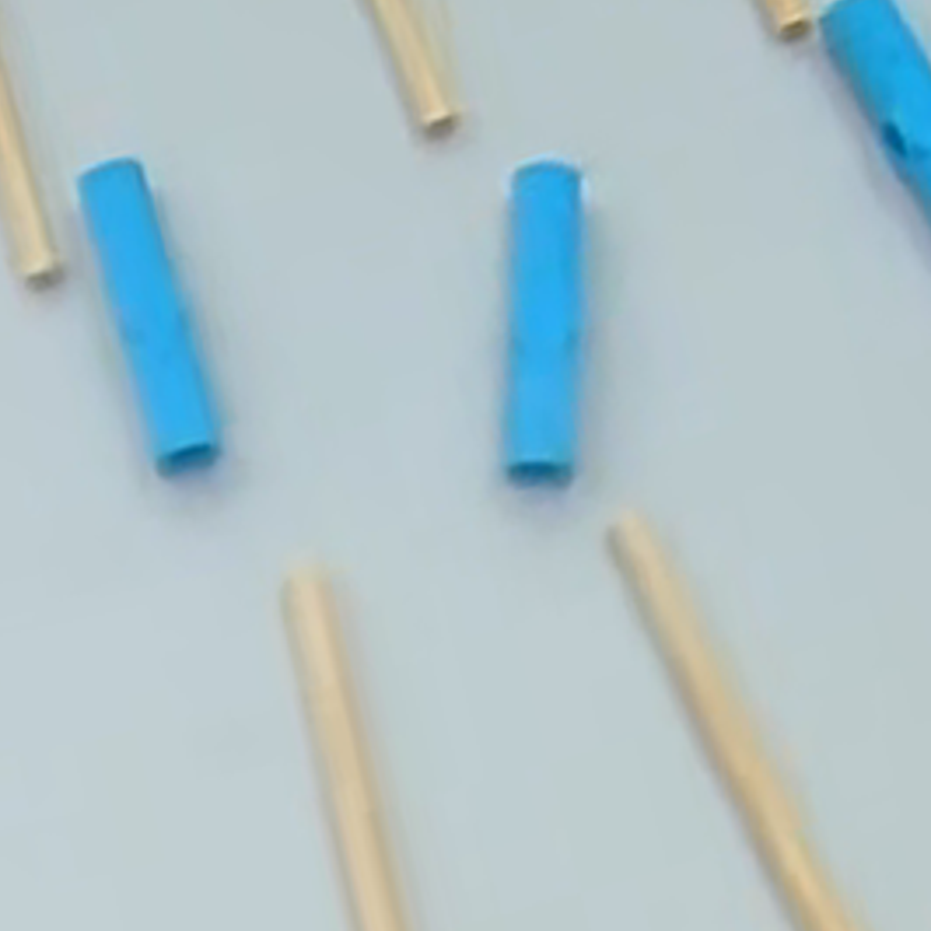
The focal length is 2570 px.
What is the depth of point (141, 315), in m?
0.330
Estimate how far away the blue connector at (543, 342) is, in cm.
33.4
